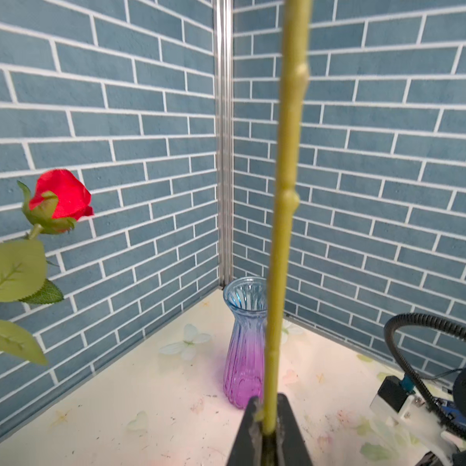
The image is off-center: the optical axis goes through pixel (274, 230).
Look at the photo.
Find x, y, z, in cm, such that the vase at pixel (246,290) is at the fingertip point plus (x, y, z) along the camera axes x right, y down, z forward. (-3.7, 1.6, 35.5)
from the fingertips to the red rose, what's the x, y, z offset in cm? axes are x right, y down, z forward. (-21.4, -11.6, 17.3)
